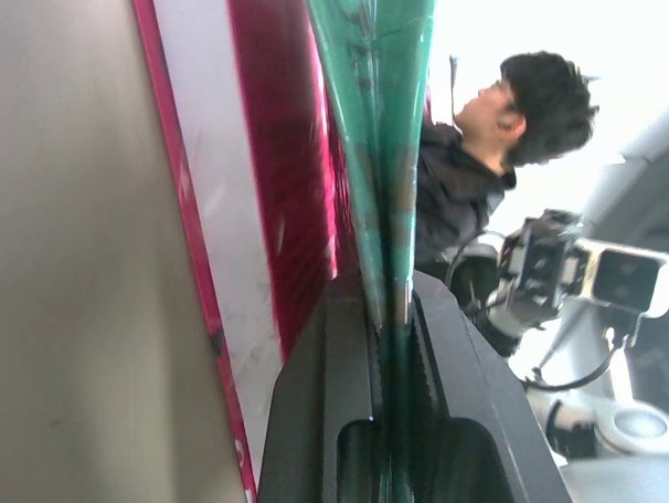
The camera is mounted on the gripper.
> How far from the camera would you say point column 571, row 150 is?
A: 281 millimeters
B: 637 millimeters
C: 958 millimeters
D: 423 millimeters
C
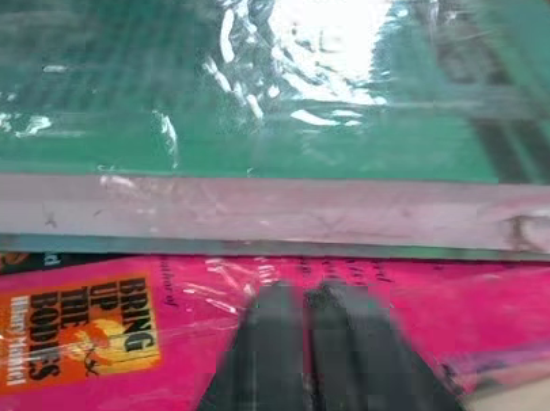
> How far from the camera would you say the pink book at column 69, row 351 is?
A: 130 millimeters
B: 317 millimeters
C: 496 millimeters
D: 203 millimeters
A
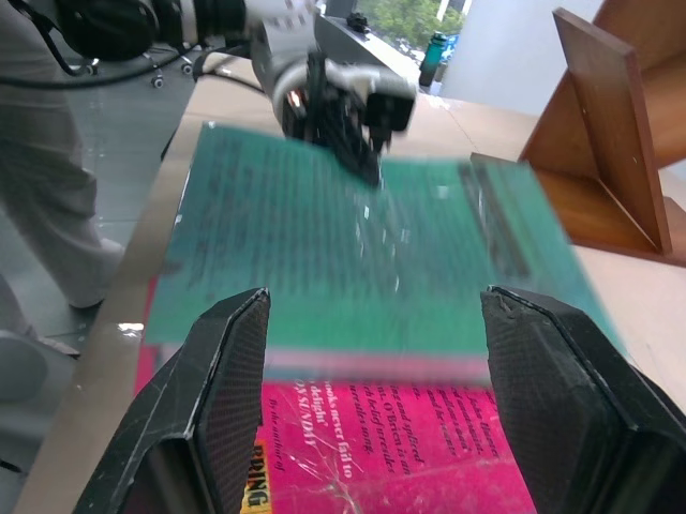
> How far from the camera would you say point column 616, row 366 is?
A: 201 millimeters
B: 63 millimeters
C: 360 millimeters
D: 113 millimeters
B
